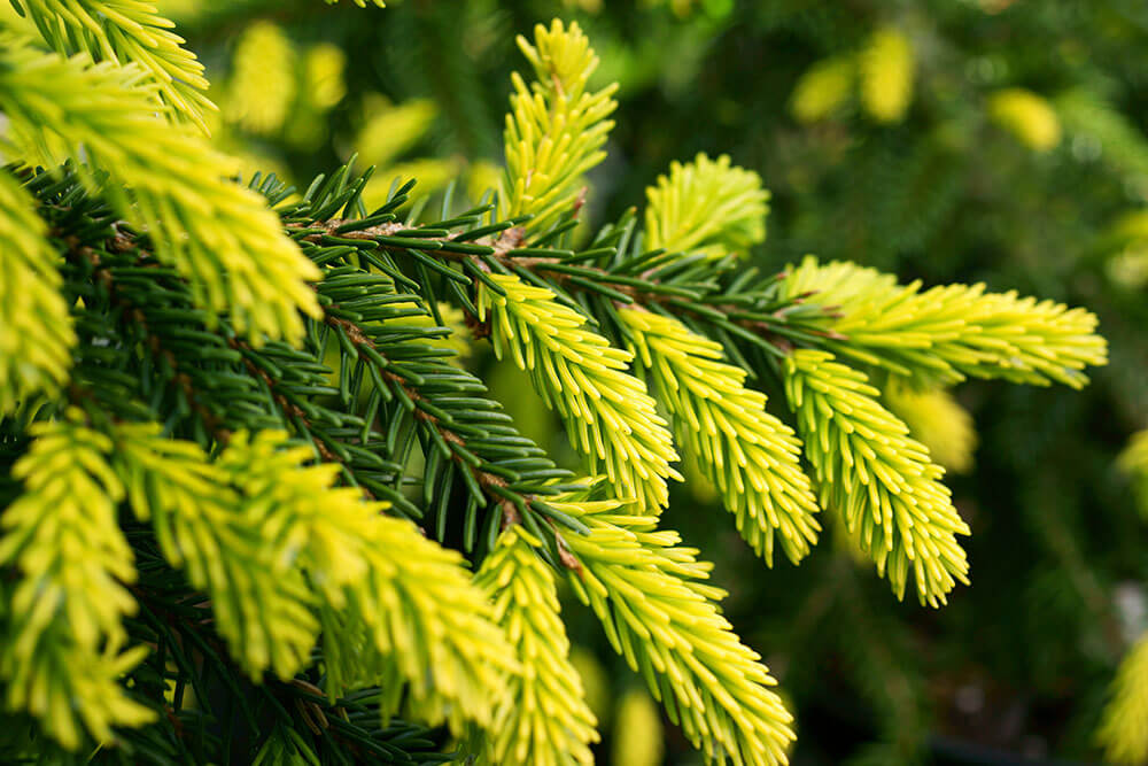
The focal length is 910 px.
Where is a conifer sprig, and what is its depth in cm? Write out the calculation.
Pixel: (949, 329)
Endpoints: (786, 292), (1106, 358)
Size in pixels = sqrt((1106 - 786)^2 + (358 - 292)^2) = 327 px
Physical size: about 6.2 cm
Distance from the camera = focal length * physical size / size in pixels = 910 * 6.2 / 327 = 17.3 cm
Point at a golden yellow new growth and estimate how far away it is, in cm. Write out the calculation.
Pixel: (728, 433)
Endpoints: (631, 309), (808, 550)
Size in pixels = sqrt((808 - 631)^2 + (550 - 309)^2) = 299 px
Physical size: about 5.2 cm
Distance from the camera = focal length * physical size / size in pixels = 910 * 5.2 / 299 = 15.8 cm
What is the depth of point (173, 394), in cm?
13.1
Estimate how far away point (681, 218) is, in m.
0.197
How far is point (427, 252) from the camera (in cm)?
16.1
